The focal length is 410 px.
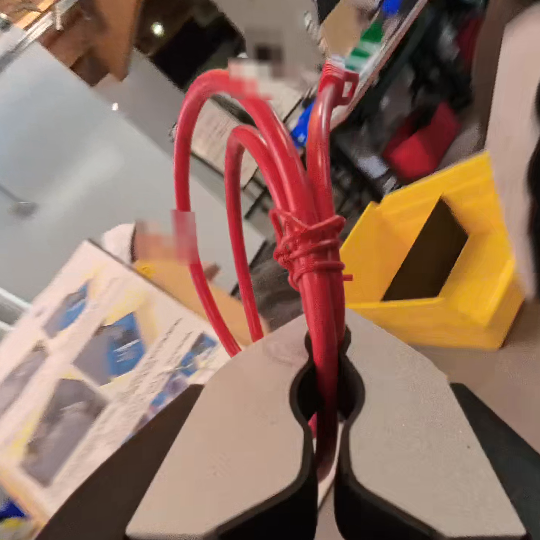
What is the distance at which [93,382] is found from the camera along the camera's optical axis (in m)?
0.511

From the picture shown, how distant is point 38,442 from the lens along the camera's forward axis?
0.500 meters

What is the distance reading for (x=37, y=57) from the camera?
4.718m

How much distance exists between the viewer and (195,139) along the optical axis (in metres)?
1.713

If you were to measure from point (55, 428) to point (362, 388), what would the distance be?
52.4cm

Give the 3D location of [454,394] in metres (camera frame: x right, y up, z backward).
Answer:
(0.041, -0.028, -0.082)

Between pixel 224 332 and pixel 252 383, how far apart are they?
0.332 ft

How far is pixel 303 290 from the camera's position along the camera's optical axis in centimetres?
10.0

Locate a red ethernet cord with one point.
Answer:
[319, 284]

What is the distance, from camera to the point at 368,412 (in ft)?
0.261

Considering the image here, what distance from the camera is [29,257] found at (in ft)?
14.109

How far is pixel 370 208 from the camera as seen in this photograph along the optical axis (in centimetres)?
66.4

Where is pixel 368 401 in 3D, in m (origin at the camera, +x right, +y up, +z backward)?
(0.022, -0.029, -0.083)
